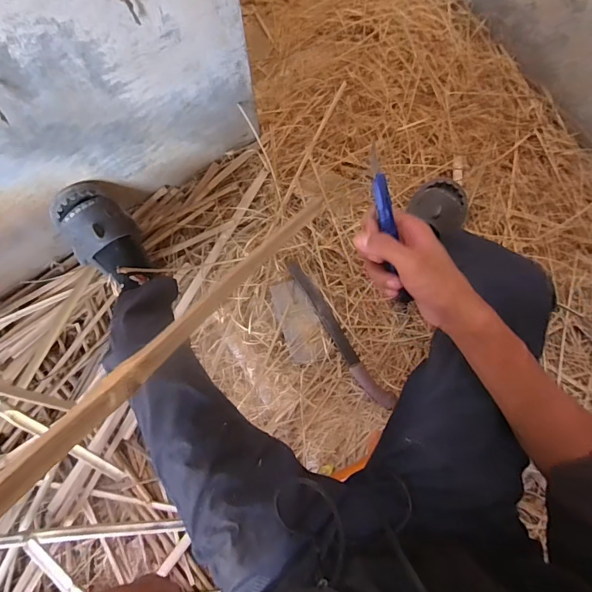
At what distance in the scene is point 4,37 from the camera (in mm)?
544

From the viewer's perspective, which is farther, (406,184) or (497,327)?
(406,184)

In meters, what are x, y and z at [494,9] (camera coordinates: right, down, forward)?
(0.507, -0.731, 1.035)

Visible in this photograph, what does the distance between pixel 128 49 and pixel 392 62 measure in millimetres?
708

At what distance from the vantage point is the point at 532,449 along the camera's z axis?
1.401 ft

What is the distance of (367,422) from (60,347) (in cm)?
74.4

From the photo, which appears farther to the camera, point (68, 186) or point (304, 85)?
point (304, 85)

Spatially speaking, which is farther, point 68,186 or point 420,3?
point 420,3

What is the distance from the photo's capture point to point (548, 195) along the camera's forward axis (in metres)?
1.007

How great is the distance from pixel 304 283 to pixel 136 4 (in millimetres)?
600

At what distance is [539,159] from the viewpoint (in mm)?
1018

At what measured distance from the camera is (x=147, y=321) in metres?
0.577

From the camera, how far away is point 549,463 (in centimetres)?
42.0

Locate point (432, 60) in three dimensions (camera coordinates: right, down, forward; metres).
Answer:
(0.361, -0.621, 1.070)

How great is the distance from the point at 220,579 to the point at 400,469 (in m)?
0.279

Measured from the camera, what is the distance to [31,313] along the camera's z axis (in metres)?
0.971

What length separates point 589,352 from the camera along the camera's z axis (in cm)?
92.4

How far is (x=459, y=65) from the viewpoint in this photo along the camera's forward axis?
1.061m

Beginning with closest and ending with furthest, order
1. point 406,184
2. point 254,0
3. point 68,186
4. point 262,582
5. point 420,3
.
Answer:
point 262,582 < point 68,186 < point 406,184 < point 420,3 < point 254,0

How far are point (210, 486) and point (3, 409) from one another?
1.467 ft

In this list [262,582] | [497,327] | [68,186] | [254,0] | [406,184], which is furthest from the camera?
[254,0]

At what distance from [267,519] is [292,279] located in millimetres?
556

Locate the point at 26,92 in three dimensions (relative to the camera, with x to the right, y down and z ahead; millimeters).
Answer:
(-412, -312, 621)
